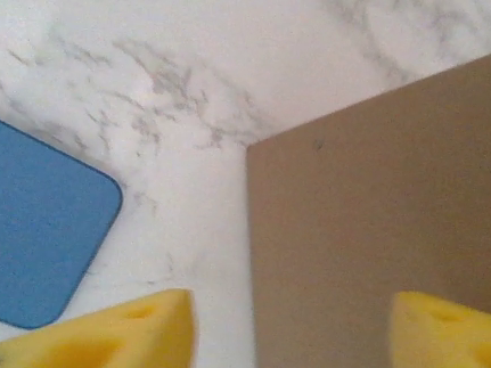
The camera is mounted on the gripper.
In this photo, with respect to the box at <489, 186>, does the blue phone at <21, 214> appear left or right?
left

Does the box at <489, 186> lie closer to the camera than the blue phone at <21, 214>, or farther from it?
closer

